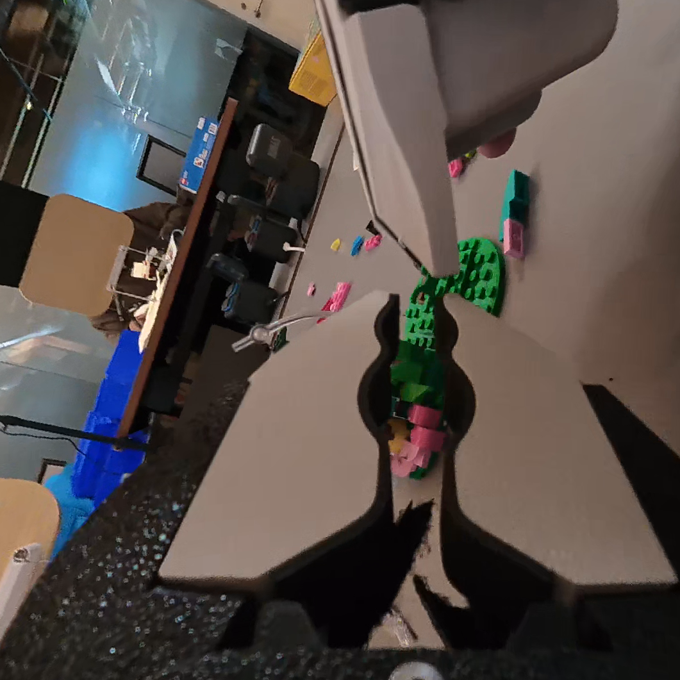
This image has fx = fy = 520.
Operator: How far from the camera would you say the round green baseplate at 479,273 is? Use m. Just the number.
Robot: 0.207
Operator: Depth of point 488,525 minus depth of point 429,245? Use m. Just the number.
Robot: -0.043
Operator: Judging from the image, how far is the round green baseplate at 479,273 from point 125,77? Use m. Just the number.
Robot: 4.253
